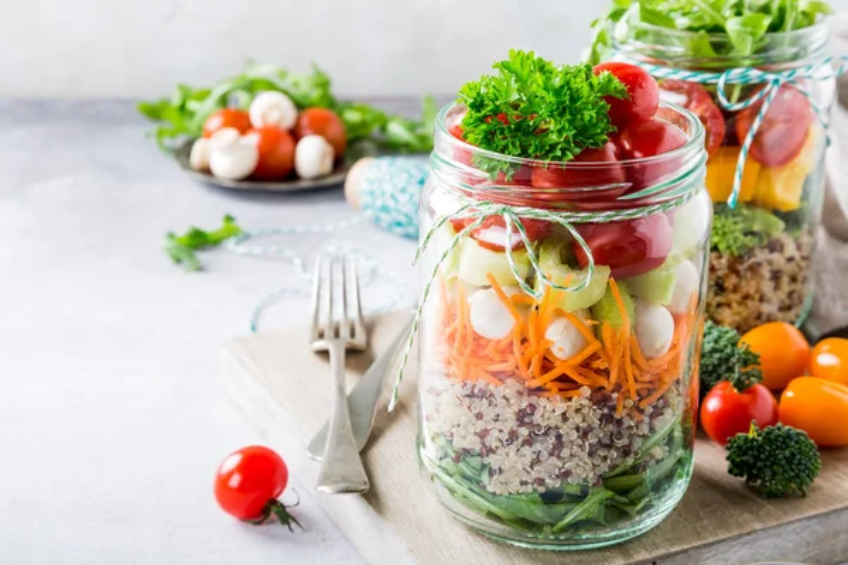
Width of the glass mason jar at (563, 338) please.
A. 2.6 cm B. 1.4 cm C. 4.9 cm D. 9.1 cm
D. 9.1 cm
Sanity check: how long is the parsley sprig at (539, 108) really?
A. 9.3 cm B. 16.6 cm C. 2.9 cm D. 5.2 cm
D. 5.2 cm
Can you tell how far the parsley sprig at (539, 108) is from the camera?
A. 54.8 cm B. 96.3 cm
A. 54.8 cm
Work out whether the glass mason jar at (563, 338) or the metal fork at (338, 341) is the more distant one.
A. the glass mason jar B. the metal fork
B. the metal fork
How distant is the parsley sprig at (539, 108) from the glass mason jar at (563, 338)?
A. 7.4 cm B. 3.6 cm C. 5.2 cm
A. 7.4 cm
